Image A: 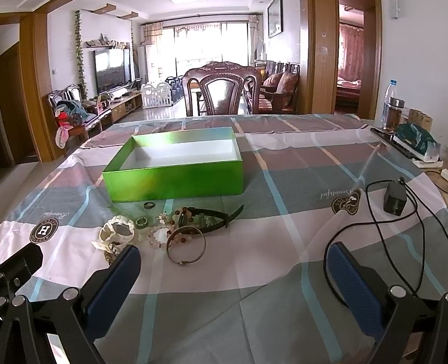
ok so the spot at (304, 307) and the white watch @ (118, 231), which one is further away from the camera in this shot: white watch @ (118, 231)
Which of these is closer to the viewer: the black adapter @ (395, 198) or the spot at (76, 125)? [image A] black adapter @ (395, 198)
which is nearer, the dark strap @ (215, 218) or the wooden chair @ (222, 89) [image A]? dark strap
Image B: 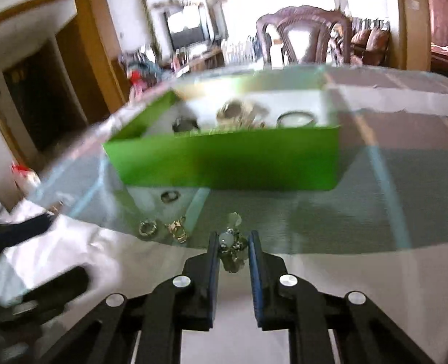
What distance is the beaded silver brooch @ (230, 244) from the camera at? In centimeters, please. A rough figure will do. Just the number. 12
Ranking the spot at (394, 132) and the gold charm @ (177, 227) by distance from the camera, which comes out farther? spot at (394, 132)
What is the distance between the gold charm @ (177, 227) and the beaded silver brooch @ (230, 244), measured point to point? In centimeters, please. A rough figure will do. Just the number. 10
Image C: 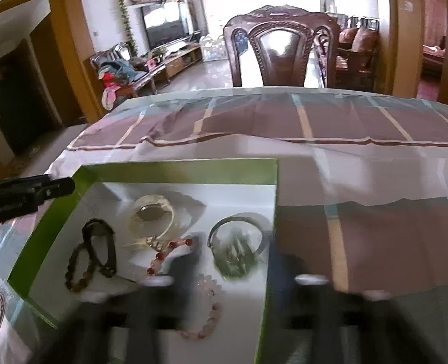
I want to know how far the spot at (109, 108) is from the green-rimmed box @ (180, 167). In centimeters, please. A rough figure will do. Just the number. 309
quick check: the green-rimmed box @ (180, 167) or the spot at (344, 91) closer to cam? green-rimmed box @ (180, 167)
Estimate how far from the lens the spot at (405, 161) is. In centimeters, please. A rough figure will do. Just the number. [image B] 21
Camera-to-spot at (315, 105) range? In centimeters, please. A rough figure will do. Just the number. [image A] 224
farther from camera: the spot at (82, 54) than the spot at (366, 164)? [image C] yes
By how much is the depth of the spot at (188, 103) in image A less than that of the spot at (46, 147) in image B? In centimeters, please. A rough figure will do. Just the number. 227
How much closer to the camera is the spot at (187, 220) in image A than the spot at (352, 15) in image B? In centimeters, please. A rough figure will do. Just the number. 283
